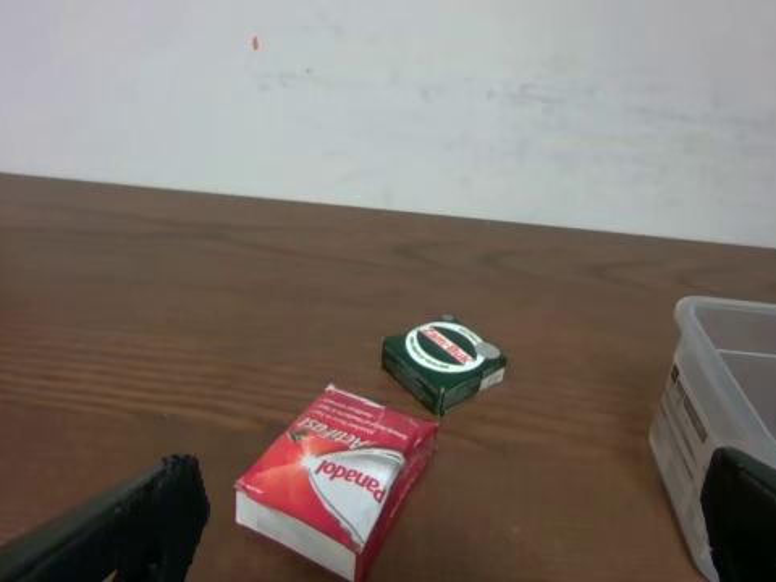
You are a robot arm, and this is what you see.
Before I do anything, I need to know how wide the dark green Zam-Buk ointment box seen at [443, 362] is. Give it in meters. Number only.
0.062
